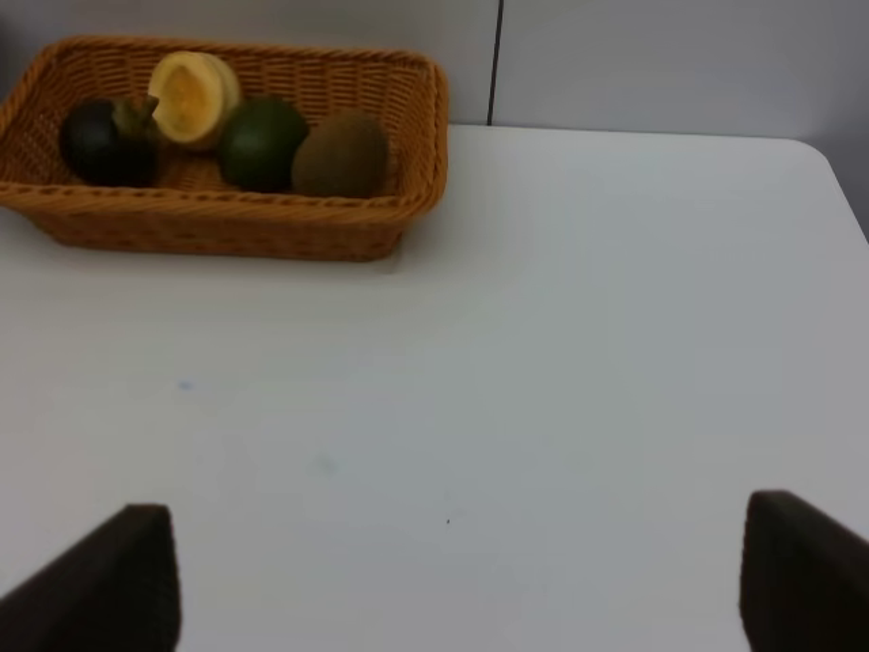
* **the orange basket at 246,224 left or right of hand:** Left
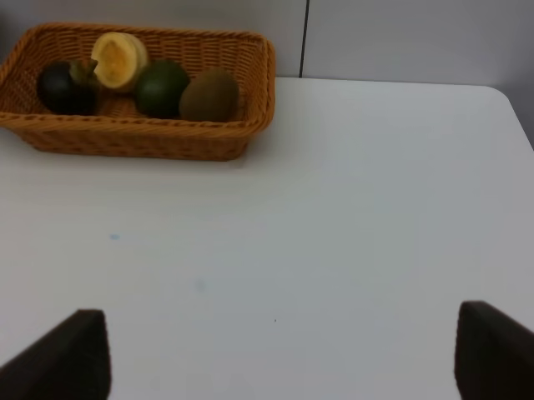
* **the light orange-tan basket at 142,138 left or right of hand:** Left
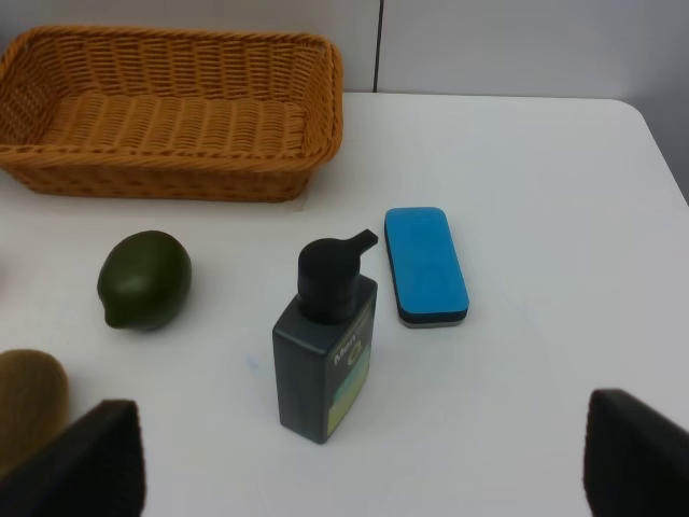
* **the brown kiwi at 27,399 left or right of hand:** Left
